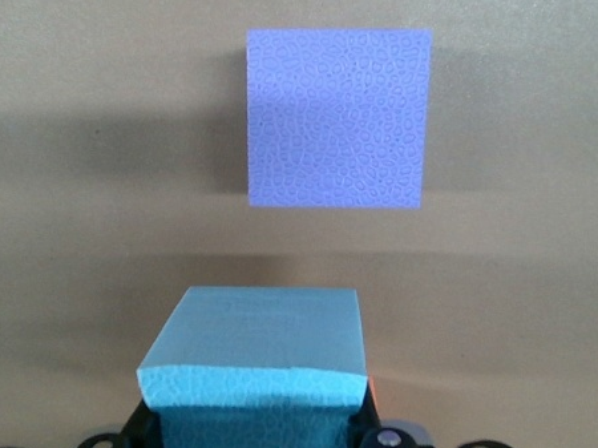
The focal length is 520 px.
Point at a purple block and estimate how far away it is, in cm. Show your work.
Pixel: (338, 97)
Edge pixels: (339, 29), (339, 206)
Span in pixels = 206 − 29 = 177 px
Real span ≈ 5.6 cm
Depth = focal length × real span ÷ span in pixels = 520 × 5.6 ÷ 177 = 16.5 cm
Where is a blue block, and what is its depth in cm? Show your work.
Pixel: (253, 375)
Edge pixels: (150, 408), (359, 408)
Span in pixels = 359 − 150 = 209 px
Real span ≈ 5.4 cm
Depth = focal length × real span ÷ span in pixels = 520 × 5.4 ÷ 209 = 13.4 cm
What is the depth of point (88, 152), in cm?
23.3
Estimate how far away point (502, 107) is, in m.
0.221
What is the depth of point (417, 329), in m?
0.250
